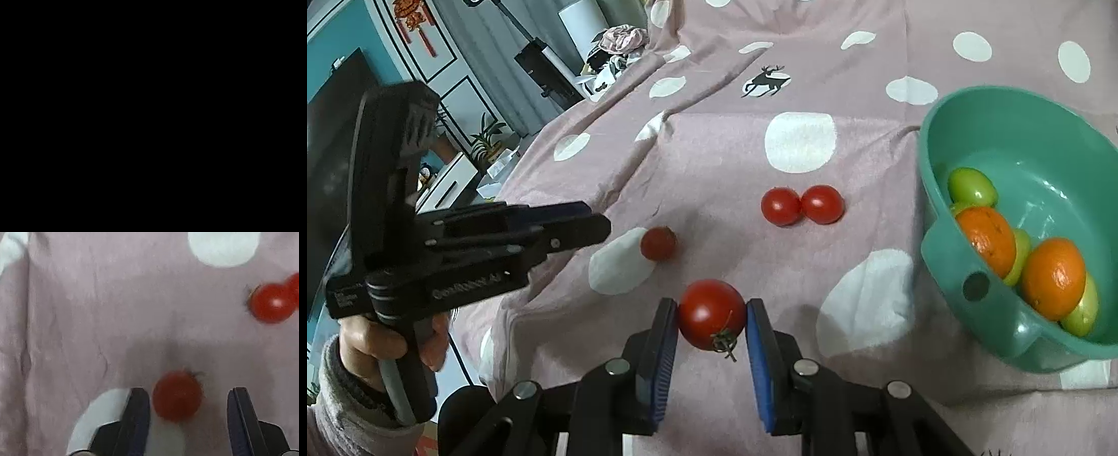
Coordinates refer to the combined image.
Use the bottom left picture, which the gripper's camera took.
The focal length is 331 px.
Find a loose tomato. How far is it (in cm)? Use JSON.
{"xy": [176, 395], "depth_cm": 17.2}
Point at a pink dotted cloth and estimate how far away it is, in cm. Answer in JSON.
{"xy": [86, 278], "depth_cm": 24.0}
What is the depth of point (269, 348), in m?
0.22
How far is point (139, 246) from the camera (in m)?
0.26
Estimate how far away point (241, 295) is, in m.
0.25
